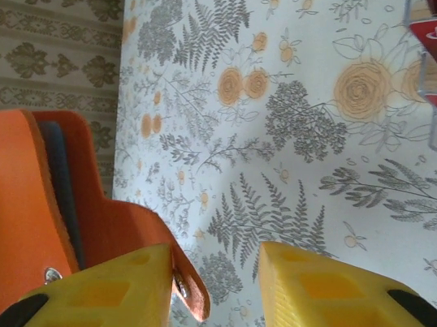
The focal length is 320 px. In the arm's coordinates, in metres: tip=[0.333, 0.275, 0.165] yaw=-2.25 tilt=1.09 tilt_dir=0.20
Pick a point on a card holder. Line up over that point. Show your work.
Card holder: at (10, 186)
Spot straight below the gripper: (436, 220)
Offset right in the image: about -0.032 m
Offset up in the image: about 0.022 m
Image right, in the arm's axes = (cos(yaw), sin(yaw)) = (cos(-2.25), sin(-2.25)) = (-0.628, -0.778)
Image up, in the arm's axes = (-sin(yaw), cos(yaw)) = (0.778, -0.628)
Move = offset right * image right + offset up * image up = -0.032 * (-0.628, -0.778) + 0.022 * (0.778, -0.628) = (0.037, 0.011) m
New position = tip + move = (0.333, 0.275) + (0.037, 0.011) = (0.370, 0.286) m
Distance to move = sqrt(0.037^2 + 0.011^2) = 0.039 m
Lined up to begin with (within 0.02 m)? 0.039 >= 0.02, so no
